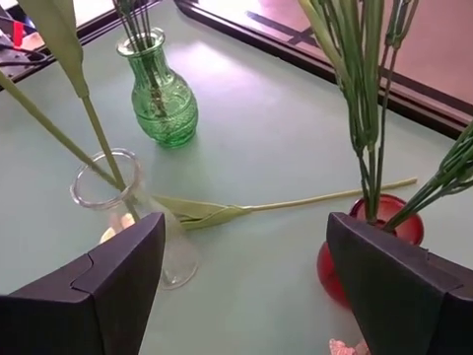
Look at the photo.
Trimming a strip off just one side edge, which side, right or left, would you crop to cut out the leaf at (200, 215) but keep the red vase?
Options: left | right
left
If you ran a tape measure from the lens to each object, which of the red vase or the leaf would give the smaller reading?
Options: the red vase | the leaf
the red vase
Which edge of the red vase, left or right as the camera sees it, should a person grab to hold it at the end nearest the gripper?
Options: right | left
left
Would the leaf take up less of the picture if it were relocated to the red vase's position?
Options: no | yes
no
